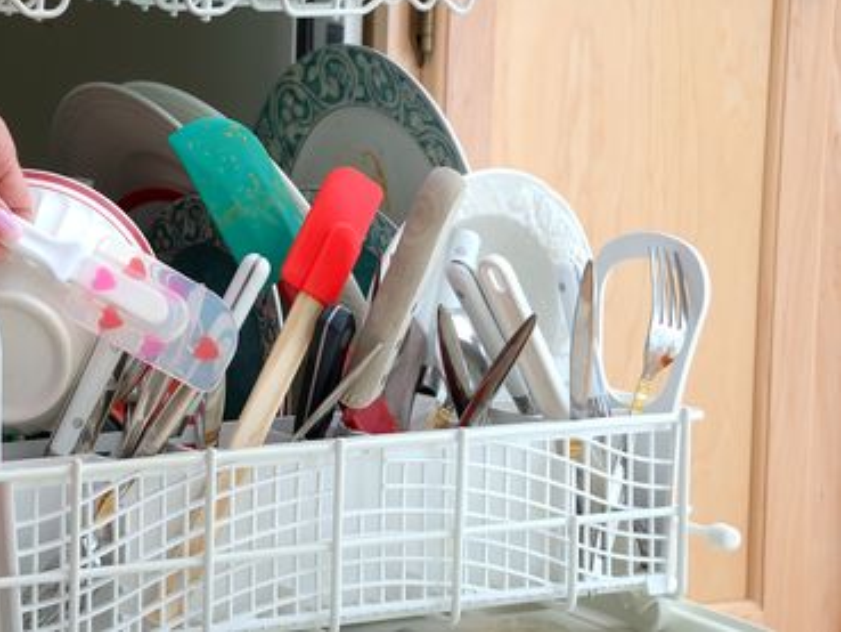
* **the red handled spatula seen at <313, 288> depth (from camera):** 1.7 metres
